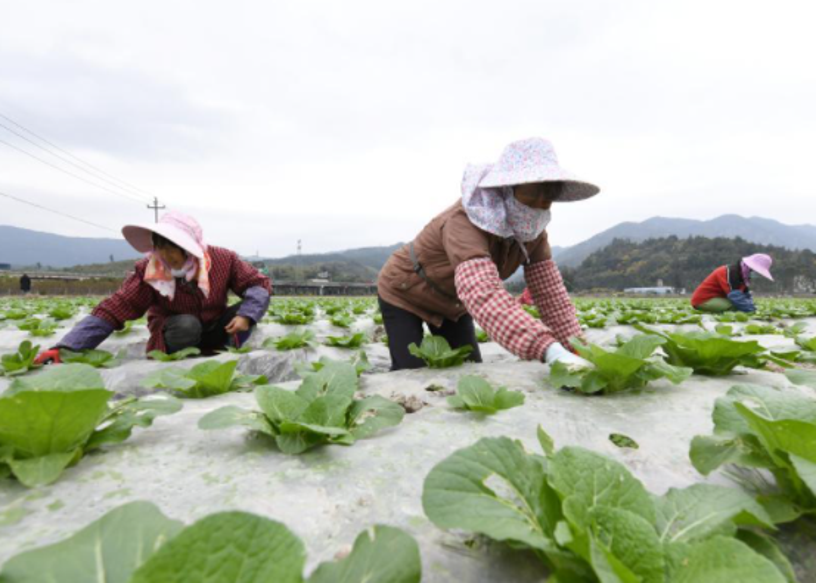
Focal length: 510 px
Let's figure out how wide the neck scarf at pixel (x=167, y=275) is. No need to be exact. Say it as you would aloud.
Twenty-six centimetres
Okay, and how long is the pink checkered sleeve at pixel (x=500, y=310)? No need to be exact. Say it as you would aloud.
Thirty-four centimetres
What's the end-to-end length of the green leafy vegetable at pixel (x=313, y=412)? No need to be exact. Say it as you would aloud.
Thirty-eight centimetres
